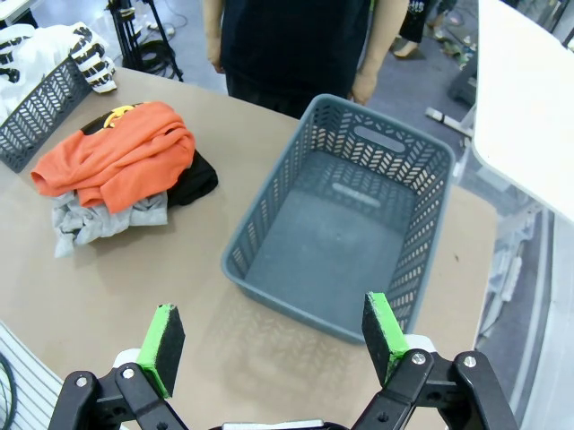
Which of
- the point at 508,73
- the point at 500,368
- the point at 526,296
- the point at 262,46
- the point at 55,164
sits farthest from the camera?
the point at 526,296

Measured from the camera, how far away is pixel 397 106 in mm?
1816

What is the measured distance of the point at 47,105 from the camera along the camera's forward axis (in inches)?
20.11

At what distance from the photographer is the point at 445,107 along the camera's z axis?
1855 mm

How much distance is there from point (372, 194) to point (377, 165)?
0.051 meters

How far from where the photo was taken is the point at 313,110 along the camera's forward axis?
1.480 ft

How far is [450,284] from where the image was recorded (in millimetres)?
474

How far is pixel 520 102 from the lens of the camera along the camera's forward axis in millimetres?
699

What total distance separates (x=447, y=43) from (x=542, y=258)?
5.969 feet

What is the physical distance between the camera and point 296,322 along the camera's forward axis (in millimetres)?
444

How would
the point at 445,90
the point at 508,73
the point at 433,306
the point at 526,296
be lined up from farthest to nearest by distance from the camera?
the point at 445,90 > the point at 526,296 > the point at 508,73 > the point at 433,306

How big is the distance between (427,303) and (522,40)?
3.819 ft

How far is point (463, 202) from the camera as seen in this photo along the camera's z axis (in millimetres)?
538

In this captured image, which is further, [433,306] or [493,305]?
[493,305]

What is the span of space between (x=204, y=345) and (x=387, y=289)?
277 mm

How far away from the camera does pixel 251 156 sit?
0.552m

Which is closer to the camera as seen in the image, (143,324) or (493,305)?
(143,324)

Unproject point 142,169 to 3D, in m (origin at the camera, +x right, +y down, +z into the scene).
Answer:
(-0.196, -0.074, 0.408)

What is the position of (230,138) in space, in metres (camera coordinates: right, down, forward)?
(-0.101, -0.155, 0.566)

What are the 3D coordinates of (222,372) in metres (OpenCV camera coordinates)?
(-0.088, 0.202, 0.411)

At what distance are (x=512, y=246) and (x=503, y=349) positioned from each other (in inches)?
20.75

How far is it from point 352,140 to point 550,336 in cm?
158.5

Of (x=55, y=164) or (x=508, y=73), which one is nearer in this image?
(x=55, y=164)
